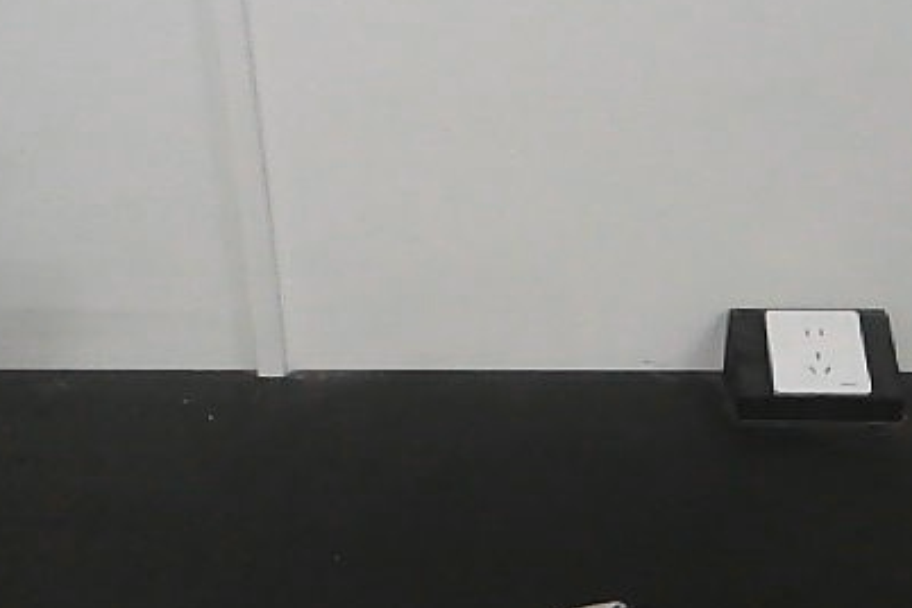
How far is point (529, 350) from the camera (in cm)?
107.3
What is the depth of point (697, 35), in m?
0.943
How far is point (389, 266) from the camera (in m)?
1.039
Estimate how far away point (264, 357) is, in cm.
106.6
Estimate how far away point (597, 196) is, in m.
1.008
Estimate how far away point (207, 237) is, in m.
1.027
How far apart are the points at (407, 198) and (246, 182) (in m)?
0.142
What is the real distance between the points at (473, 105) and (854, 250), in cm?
37.1
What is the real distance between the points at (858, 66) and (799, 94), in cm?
5.4
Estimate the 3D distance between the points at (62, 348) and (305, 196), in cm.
30.0
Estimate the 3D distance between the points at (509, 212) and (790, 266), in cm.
26.4
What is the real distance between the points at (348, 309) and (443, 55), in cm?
25.9
